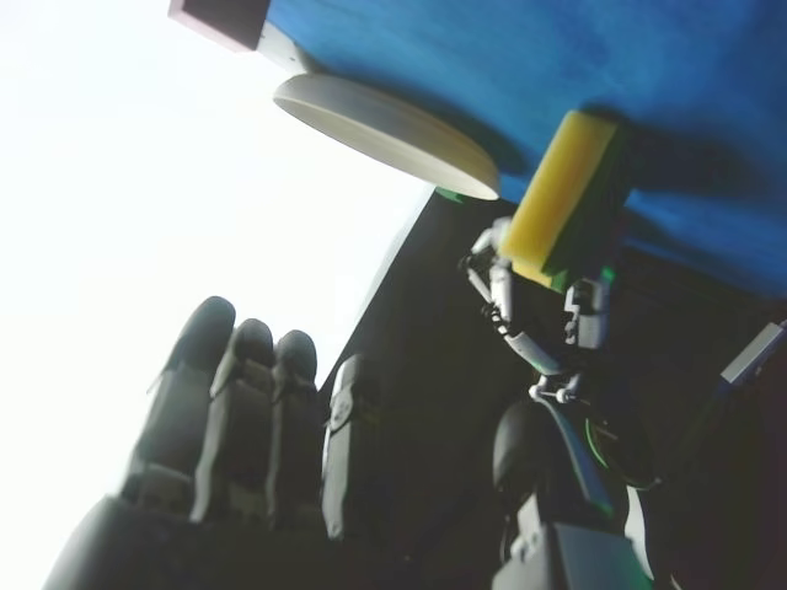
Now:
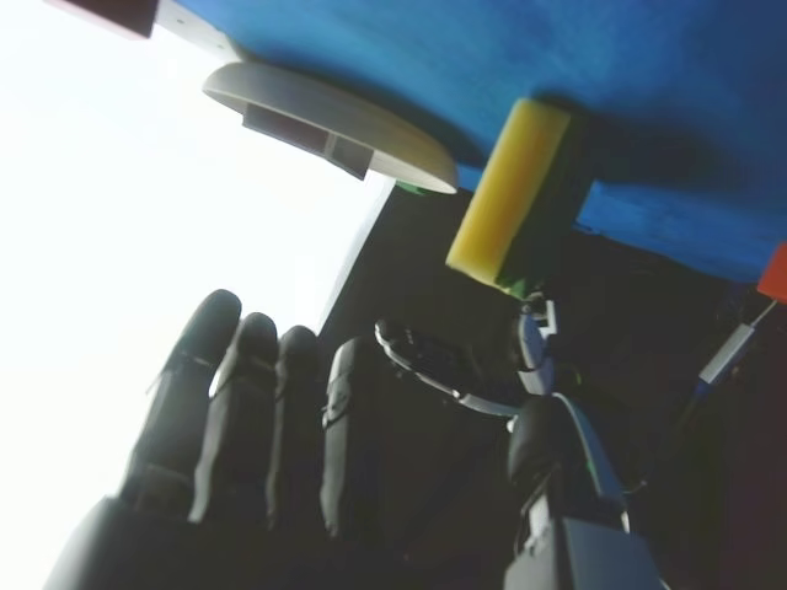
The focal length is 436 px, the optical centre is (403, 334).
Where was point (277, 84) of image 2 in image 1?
[345, 93]
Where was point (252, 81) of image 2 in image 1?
[323, 90]
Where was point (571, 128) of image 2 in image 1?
[615, 137]
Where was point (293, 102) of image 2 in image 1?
[358, 109]
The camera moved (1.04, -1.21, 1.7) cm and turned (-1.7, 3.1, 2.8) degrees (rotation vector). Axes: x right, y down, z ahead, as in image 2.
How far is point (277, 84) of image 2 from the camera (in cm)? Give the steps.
In image 1: (345, 93)
Lens distortion: too large to triangulate
Depth by eye: about 18.5 cm
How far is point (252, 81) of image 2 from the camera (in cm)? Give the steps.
In image 1: (323, 90)
Lens distortion: too large to triangulate
Depth by eye: about 18.5 cm
